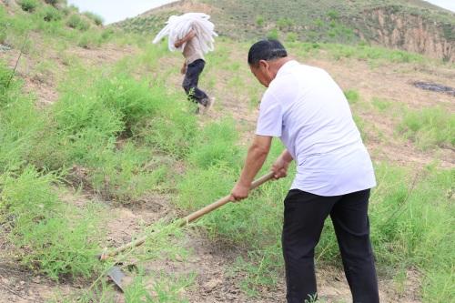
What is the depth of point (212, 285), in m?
3.303
